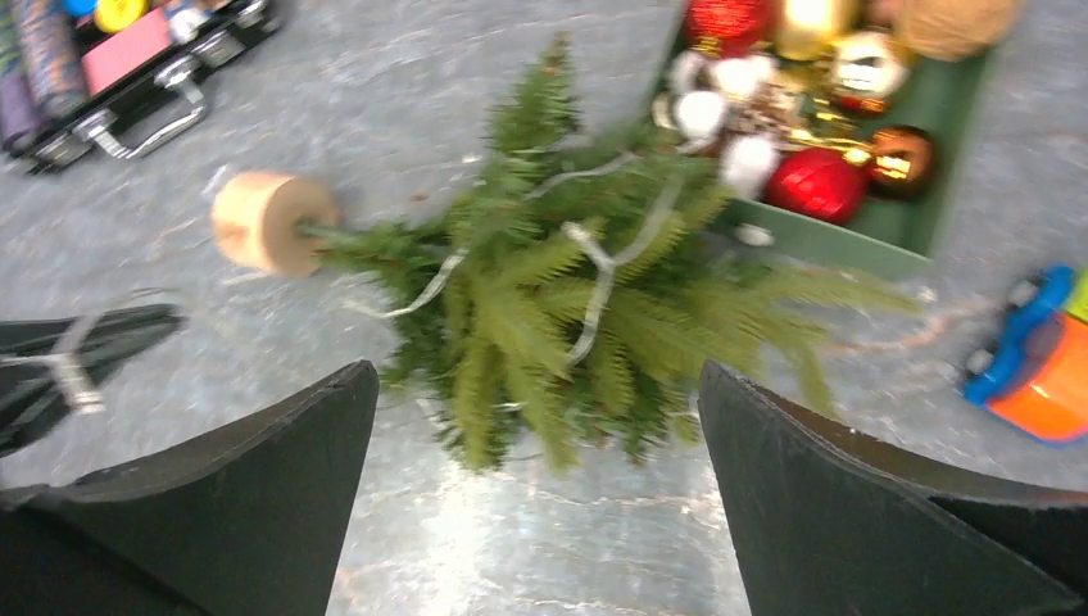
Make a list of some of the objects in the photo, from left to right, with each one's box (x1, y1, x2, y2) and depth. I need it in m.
- black case: [12, 0, 281, 173], 0.484 m
- pink block: [82, 8, 172, 95], 0.516 m
- small artificial christmas tree: [322, 35, 915, 471], 0.239 m
- white string: [562, 175, 683, 364], 0.244 m
- green ornament box: [650, 12, 996, 281], 0.349 m
- white ornament: [668, 50, 707, 96], 0.366 m
- white ornament: [674, 91, 729, 141], 0.334 m
- white ornament: [708, 54, 778, 101], 0.349 m
- white ornament: [718, 135, 781, 200], 0.329 m
- red christmas ball: [763, 148, 867, 225], 0.323 m
- gold christmas ball: [825, 31, 915, 116], 0.332 m
- brown christmas ball: [866, 124, 938, 200], 0.325 m
- orange and blue toy: [964, 264, 1088, 445], 0.287 m

